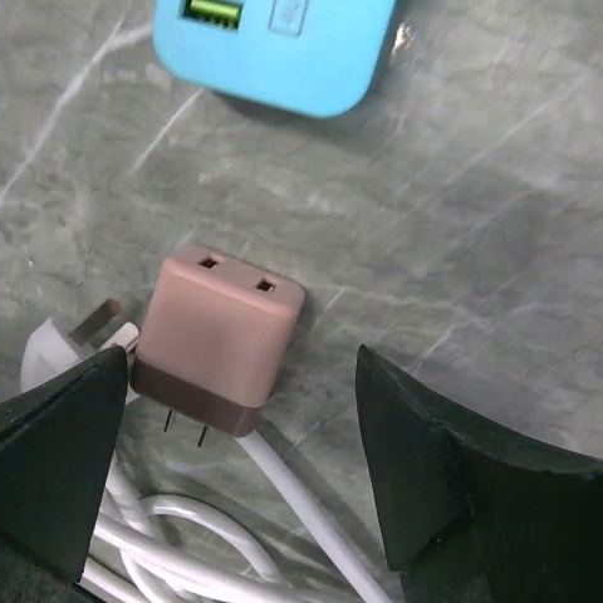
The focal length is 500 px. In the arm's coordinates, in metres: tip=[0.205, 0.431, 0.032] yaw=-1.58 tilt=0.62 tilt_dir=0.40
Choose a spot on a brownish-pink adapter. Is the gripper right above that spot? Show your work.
Brownish-pink adapter: pixel (219, 323)
Where the gripper would land: (237, 360)
Gap right in the picture ≈ -0.002 m
Gap up in the picture ≈ 0.016 m
Picture right, in the arm's axes = (cos(yaw), sin(yaw)) = (cos(-1.58), sin(-1.58)) = (-0.009, -1.000)
Picture up, in the arm's axes = (-sin(yaw), cos(yaw)) = (1.000, -0.009)
Move = gap right × picture right + gap up × picture up = -0.002 × (-0.009, -1.000) + 0.016 × (1.000, -0.009) = (0.016, 0.002) m
New position = tip + move = (0.205, 0.431) + (0.016, 0.002) = (0.221, 0.433) m
Length of the move = √(0.016² + 0.002²) = 0.016 m
Lined up (within 0.02 m)? 0.016 < 0.02, so yes
